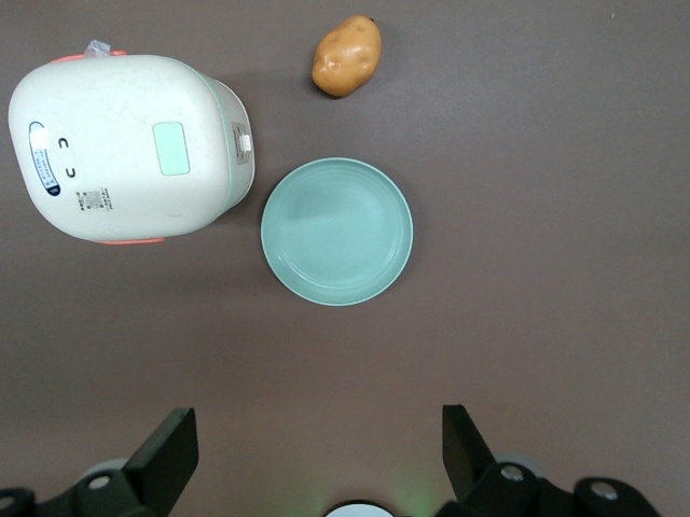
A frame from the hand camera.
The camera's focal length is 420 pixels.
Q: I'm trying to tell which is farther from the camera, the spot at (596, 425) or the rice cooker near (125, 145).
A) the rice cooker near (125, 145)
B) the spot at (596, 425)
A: B
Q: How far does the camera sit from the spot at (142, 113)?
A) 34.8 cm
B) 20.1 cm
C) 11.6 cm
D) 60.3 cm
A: A
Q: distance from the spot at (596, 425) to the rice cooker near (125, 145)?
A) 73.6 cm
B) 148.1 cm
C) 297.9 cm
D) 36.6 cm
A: A
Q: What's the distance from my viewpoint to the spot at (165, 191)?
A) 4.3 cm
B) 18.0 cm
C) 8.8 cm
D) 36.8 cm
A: D
